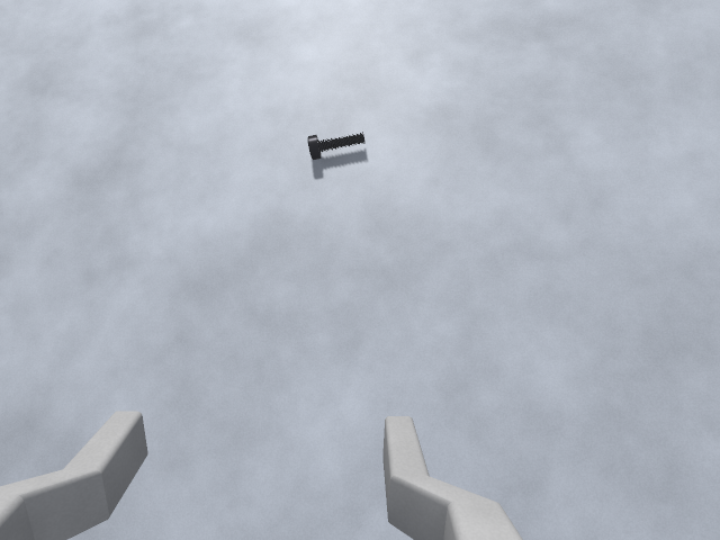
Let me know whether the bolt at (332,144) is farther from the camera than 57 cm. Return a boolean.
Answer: false
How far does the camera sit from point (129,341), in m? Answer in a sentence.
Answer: The range from the camera to point (129,341) is 0.270 m.
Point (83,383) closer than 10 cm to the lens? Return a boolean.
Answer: false
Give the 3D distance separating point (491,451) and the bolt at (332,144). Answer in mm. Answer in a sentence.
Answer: As the crow flies, point (491,451) to the bolt at (332,144) is 200 mm.
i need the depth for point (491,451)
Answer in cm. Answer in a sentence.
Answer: The range from the camera to point (491,451) is 23.0 cm.
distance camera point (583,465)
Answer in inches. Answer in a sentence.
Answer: The distance from the camera to point (583,465) is 8.8 in.
